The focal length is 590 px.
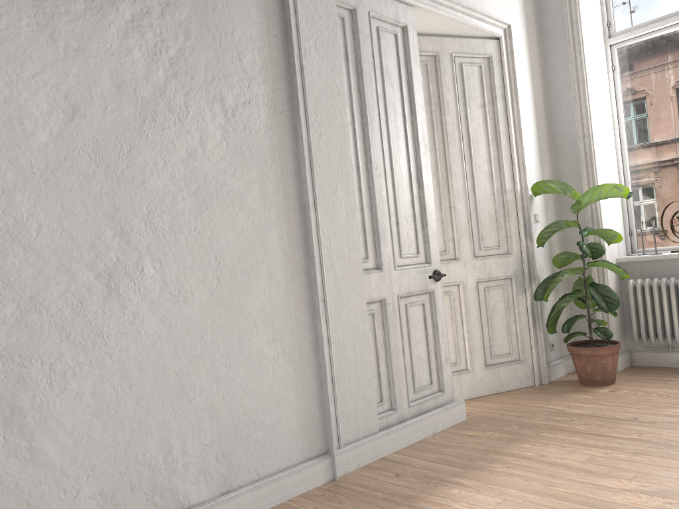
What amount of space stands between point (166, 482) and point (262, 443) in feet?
1.67

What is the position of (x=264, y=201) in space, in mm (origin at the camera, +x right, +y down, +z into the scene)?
(-379, -294, 2957)

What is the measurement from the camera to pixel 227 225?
2795 mm

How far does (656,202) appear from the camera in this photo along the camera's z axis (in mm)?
5110

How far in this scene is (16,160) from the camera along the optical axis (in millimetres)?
2176

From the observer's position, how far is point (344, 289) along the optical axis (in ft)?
10.8

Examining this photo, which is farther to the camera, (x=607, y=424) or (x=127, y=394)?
(x=607, y=424)

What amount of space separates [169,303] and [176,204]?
0.44m

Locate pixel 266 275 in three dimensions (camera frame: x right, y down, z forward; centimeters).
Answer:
(-37, 8, 293)

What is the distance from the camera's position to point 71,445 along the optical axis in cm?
224

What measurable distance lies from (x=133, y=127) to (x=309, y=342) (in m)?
1.37

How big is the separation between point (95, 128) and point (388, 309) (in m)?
1.94

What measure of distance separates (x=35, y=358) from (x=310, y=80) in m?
1.98

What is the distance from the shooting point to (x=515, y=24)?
4.92 metres

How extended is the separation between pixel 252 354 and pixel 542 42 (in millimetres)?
4039

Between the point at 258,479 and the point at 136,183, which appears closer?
the point at 136,183

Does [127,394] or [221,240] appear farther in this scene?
[221,240]

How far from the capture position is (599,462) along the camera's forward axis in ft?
9.73

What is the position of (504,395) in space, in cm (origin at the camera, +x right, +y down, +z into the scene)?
(126, 104, 451)

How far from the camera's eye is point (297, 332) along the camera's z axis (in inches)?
120

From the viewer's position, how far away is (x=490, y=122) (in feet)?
15.4

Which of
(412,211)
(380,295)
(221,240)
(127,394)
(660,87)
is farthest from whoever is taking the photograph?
(660,87)

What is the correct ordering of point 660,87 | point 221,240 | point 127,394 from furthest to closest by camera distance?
point 660,87 → point 221,240 → point 127,394
